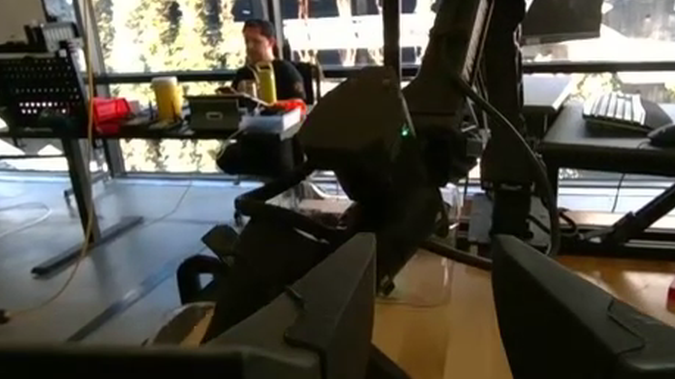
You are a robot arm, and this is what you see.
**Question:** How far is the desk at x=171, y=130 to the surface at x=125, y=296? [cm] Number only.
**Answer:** 85

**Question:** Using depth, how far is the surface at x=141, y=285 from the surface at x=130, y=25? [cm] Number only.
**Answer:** 213

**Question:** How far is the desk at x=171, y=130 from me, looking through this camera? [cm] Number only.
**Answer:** 219

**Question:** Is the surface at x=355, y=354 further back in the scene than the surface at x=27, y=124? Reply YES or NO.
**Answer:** NO

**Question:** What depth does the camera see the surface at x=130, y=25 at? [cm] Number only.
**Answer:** 364

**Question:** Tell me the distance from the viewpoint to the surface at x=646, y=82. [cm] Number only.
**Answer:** 296

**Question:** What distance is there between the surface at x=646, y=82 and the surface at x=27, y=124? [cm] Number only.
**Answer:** 358

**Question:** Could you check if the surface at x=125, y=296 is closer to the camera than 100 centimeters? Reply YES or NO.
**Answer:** NO

